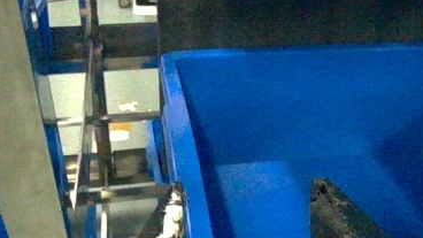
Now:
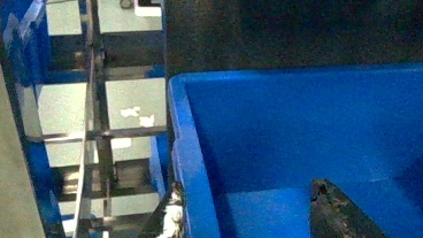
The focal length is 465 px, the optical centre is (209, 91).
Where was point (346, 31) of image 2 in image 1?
[324, 12]
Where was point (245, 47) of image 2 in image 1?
[231, 27]
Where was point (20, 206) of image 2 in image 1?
[30, 131]
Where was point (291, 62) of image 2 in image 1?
[274, 41]
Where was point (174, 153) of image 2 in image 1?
[164, 117]
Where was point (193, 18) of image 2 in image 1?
out of view
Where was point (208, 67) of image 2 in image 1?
[197, 45]
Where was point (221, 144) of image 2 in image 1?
[210, 118]
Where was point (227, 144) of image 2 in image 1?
[215, 118]
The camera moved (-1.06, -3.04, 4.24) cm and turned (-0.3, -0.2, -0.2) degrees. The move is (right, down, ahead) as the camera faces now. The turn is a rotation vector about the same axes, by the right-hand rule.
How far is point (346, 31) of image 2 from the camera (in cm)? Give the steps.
Same point in image 1: (324, 12)
Lens distortion: small
With the camera's turn undone = (324, 12) rotated by (0.3, 0.2, 0.2) degrees = (326, 10)
Shift in y = 10 - 31 = -21 px
Pixels from centre = 10 - 91 = -81 px
Depth = (focal length * move down - pixels from centre * move ahead) / shift = (465 * (-3.04) - (-81) * 4.24) / (-21) = (-1413.6 - (-343.44)) / (-21) = -1070.16 / (-21) = 51.0 cm
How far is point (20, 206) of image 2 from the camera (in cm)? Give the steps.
Same point in image 1: (30, 131)
Lens distortion: small
With the camera's turn undone = (30, 131) rotated by (0.3, 0.2, 0.2) degrees = (32, 128)
Shift in y = 128 - 206 = -78 px
Pixels from centre = 128 - 91 = 37 px
Depth = (focal length * move down - pixels from centre * move ahead) / shift = (465 * (-3.04) - 37 * 4.24) / (-78) = (-1413.6 - 156.88) / (-78) = -1570.48 / (-78) = 20.1 cm
